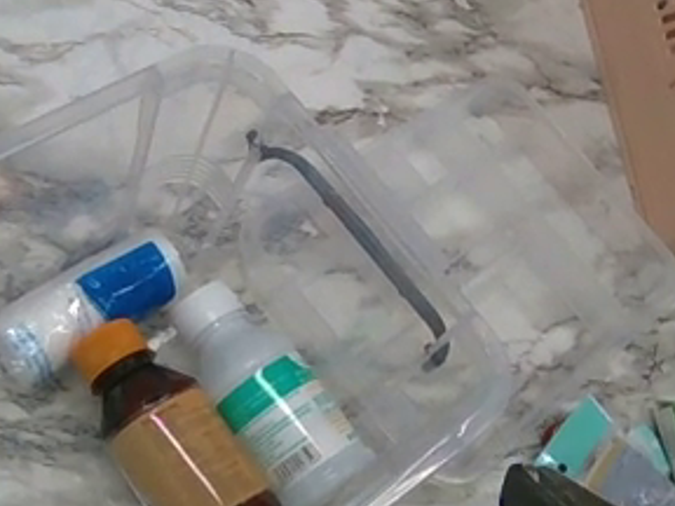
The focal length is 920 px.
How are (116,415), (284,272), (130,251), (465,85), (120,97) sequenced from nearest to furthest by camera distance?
(120,97) < (116,415) < (130,251) < (284,272) < (465,85)

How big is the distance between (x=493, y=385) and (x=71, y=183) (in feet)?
0.74

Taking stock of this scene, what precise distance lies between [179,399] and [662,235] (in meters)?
0.31

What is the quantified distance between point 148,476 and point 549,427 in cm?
21.1

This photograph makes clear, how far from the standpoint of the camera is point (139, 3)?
492mm

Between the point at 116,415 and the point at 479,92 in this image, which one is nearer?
the point at 116,415

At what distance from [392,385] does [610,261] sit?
0.16 metres

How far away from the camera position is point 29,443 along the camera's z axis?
357 millimetres

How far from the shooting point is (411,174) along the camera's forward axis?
1.635 ft

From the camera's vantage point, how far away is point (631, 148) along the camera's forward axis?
0.56m

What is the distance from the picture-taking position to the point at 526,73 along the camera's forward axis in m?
0.57

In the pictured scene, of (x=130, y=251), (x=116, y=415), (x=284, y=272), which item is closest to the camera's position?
(x=116, y=415)

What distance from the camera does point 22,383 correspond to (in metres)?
0.36

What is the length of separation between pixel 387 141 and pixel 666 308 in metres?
0.18

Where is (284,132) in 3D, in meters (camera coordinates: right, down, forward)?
(-0.020, -0.043, 0.341)

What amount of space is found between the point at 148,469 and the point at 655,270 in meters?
0.32

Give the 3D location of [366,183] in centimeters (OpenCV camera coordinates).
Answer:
(1.0, -2.3, 32.9)

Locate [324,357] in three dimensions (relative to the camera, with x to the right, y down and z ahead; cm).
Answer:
(-0.6, 4.9, 42.4)

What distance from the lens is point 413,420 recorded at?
0.42m

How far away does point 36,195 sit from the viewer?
16.32 inches

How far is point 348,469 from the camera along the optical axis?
0.35 m

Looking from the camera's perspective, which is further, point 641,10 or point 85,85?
point 641,10

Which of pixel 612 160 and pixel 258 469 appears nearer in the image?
pixel 258 469
